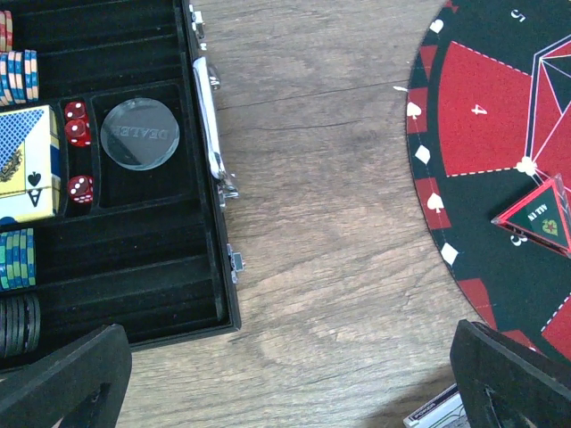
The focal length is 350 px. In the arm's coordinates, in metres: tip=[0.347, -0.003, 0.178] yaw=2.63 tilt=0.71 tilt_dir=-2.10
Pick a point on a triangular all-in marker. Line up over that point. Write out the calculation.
Triangular all-in marker: at (538, 218)
Spot straight below the gripper: (287, 327)
Gap right in the image: about 0.200 m
Gap up in the image: about 0.080 m
Image right, in the arm's axes = (cos(yaw), sin(yaw)) = (cos(2.63), sin(2.63)) = (-0.872, 0.490)
Image up, in the arm's axes = (-sin(yaw), cos(yaw)) = (-0.490, -0.872)
Move = gap right * image right + gap up * image up = 0.200 * (-0.872, 0.490) + 0.080 * (-0.490, -0.872) = (-0.214, 0.028) m
New position = tip + move = (0.347, -0.003) + (-0.214, 0.028) = (0.133, 0.025) m
Length of the move = sqrt((-0.214)^2 + 0.028^2) = 0.216 m
Lined up to begin with (within 0.02 m)? 0.216 >= 0.02, so no
